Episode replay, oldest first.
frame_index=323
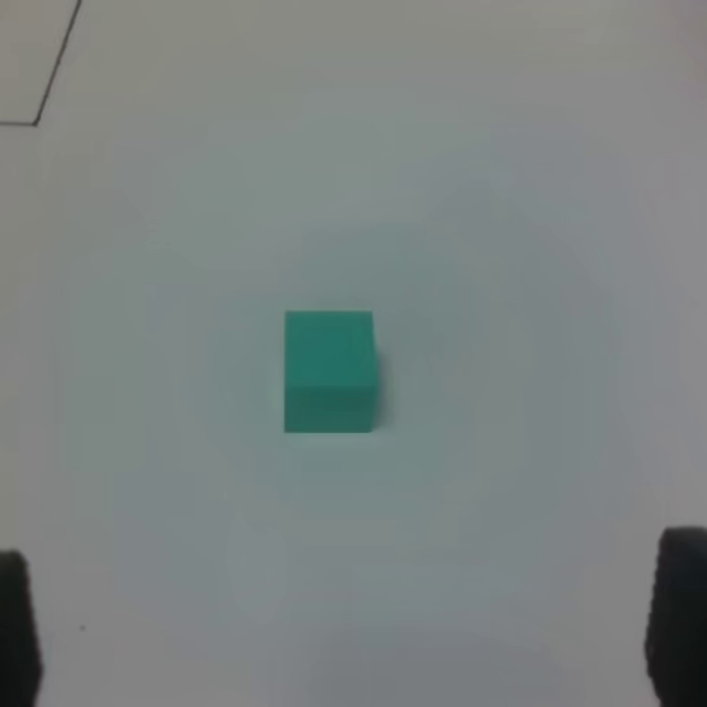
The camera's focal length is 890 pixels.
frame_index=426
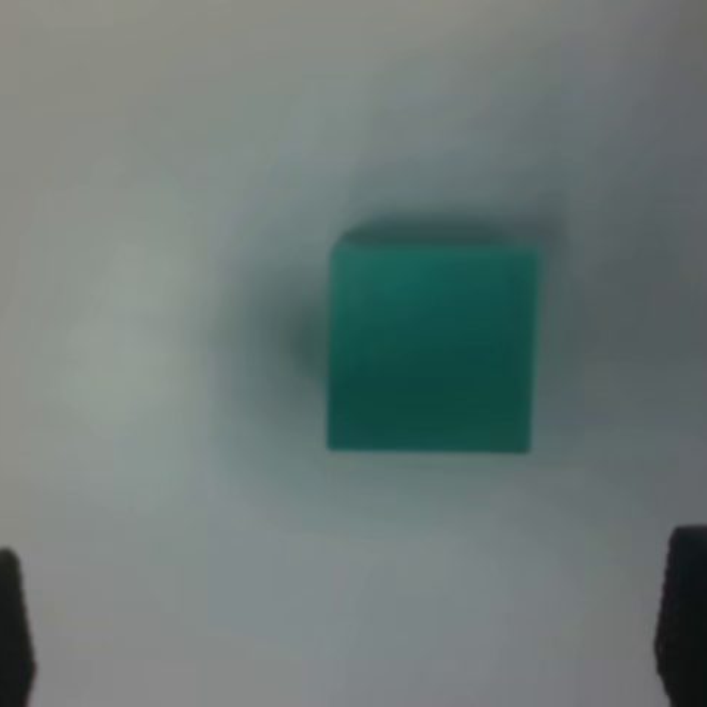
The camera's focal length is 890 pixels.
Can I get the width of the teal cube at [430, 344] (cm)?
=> 3.9cm
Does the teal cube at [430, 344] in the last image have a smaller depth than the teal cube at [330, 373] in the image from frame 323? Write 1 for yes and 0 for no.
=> 1
